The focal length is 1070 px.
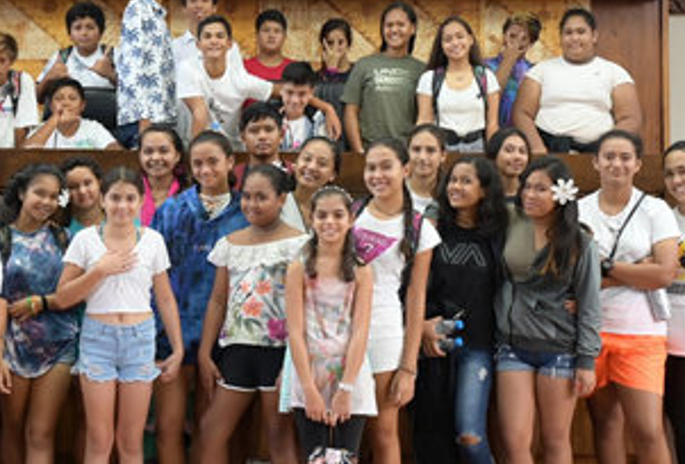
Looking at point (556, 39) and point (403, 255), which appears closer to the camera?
point (403, 255)

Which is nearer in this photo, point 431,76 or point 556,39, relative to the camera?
point 431,76

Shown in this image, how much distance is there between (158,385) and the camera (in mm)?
3750

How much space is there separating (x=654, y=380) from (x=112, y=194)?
1.96 metres

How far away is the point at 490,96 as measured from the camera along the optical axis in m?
4.98

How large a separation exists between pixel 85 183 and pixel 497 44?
15.1 ft

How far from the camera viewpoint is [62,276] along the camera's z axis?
139 inches

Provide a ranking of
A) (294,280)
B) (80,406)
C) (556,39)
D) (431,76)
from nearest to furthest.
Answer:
(294,280), (80,406), (431,76), (556,39)

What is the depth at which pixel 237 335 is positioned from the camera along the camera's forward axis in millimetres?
3554

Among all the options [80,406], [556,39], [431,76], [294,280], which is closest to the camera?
[294,280]

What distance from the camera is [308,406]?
11.1 ft

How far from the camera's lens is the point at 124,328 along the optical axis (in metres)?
3.50

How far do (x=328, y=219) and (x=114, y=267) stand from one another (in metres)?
0.72

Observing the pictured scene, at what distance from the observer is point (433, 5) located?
745 cm

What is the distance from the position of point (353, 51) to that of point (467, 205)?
390 cm

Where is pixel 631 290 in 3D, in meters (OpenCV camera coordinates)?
(0.99, 0.20, 3.90)

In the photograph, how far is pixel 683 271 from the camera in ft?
13.3

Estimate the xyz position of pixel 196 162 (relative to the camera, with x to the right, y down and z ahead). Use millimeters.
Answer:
(-505, -240, 3657)

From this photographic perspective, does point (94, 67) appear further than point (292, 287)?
Yes

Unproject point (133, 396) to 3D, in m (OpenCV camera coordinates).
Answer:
(-0.70, 0.55, 3.53)

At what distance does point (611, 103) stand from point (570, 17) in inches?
17.4

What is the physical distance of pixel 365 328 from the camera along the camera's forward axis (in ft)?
11.2

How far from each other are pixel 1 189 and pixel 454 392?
2042mm
